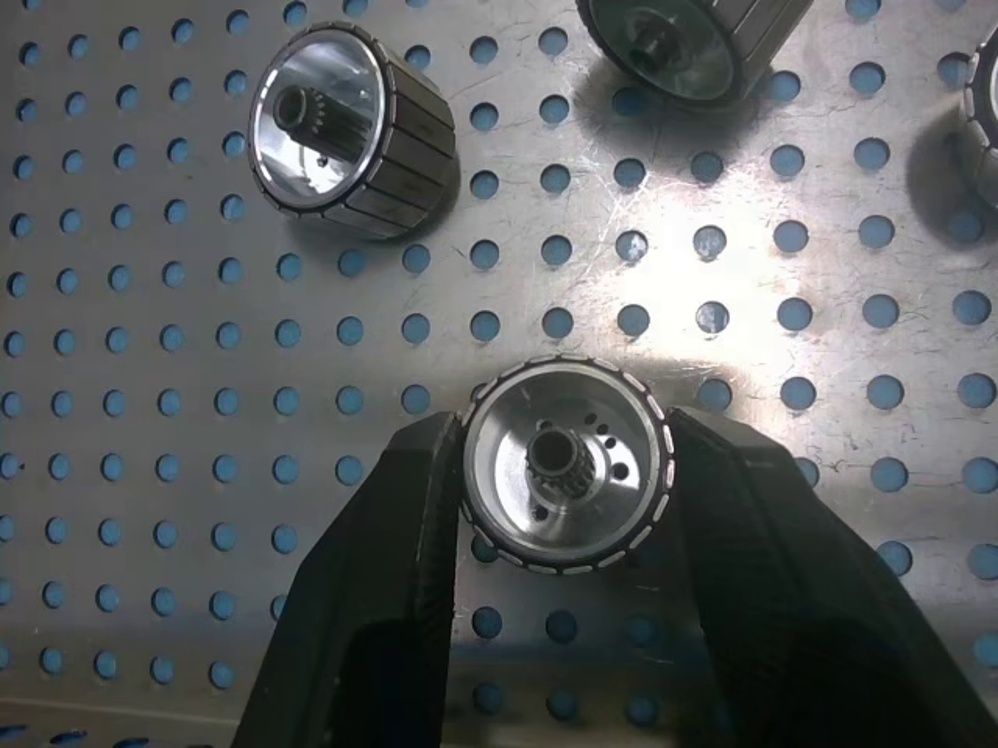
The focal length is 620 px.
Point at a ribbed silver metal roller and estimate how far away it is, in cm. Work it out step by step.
Pixel: (351, 131)
Endpoints: (264, 76), (435, 206)
Span in the image = sqrt((435 - 264)^2 + (206 - 76)^2) = 215 px
Physical span: about 4.1 cm
Distance = focal length * physical span / span in the image = 620 * 4.1 / 215 = 11.8 cm
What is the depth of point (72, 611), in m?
0.148
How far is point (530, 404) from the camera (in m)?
0.108
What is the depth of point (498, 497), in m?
0.105
